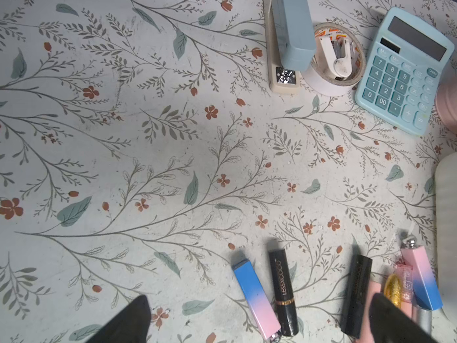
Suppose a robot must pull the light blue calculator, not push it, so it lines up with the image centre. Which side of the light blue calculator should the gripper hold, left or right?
left
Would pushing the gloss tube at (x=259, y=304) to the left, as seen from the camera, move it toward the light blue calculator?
no
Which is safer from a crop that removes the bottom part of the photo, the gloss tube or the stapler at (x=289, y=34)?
the stapler
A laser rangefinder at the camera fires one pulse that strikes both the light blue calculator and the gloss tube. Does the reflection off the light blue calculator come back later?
yes
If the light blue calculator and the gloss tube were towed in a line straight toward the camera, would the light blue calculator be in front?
no
